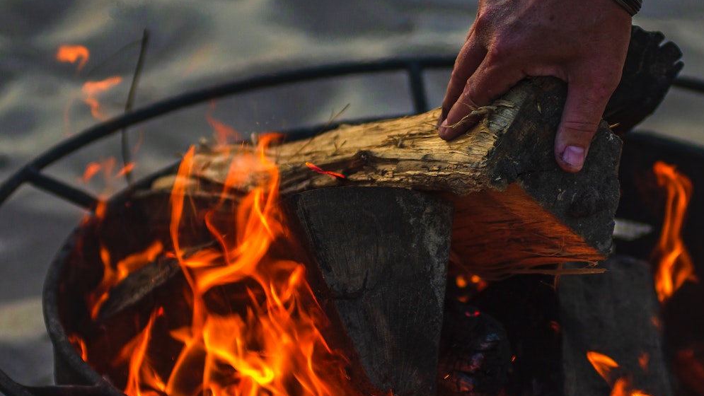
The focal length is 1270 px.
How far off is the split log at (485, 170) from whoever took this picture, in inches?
The photo places the split log at (485, 170) at a depth of 30.9 inches.
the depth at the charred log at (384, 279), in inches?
The camera sees the charred log at (384, 279) at a depth of 32.3 inches.
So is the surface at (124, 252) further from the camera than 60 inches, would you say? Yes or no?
no
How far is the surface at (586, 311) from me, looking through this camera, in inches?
The estimated depth of the surface at (586, 311) from the camera is 38.7 inches.
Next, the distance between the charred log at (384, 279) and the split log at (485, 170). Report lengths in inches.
The segment joining the charred log at (384, 279) and the split log at (485, 170) has a length of 4.0 inches.
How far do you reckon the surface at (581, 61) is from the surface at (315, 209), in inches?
distance from the surface at (581, 61) to the surface at (315, 209) is roughly 7.6 inches
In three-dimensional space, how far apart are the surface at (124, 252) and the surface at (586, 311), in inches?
From the surface at (124, 252) to the surface at (586, 311) it is 15.1 inches.
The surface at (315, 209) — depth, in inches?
The surface at (315, 209) has a depth from the camera of 32.0 inches.
